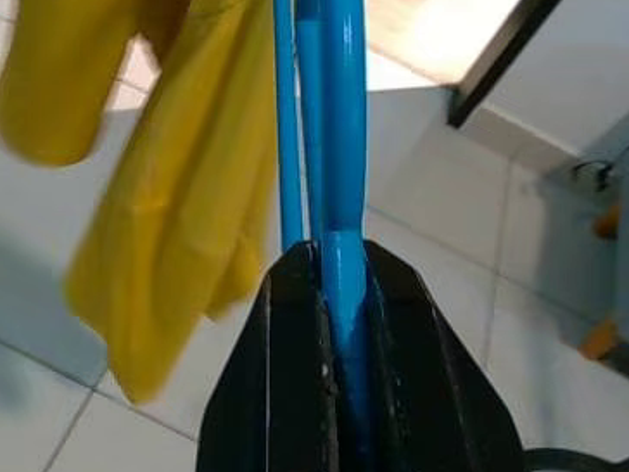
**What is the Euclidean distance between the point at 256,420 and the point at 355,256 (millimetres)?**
25

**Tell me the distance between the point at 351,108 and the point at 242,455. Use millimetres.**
42

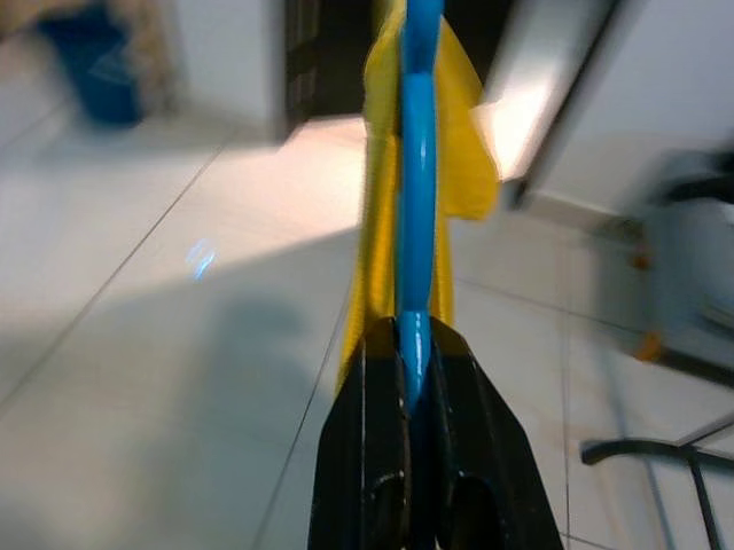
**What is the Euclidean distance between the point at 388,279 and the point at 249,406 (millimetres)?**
824

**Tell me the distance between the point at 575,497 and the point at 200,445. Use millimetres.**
676

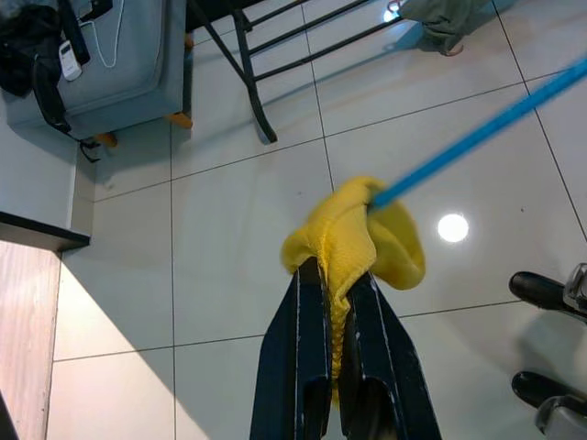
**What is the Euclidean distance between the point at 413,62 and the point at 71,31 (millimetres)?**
918

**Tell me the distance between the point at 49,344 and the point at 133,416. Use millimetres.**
342

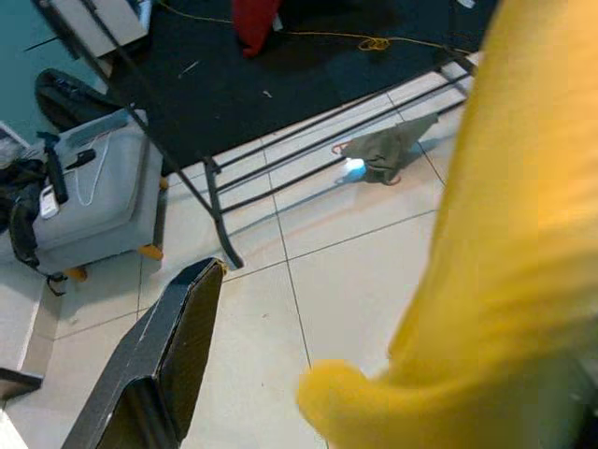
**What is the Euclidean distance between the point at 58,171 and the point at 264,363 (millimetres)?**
807

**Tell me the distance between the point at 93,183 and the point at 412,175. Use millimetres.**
964

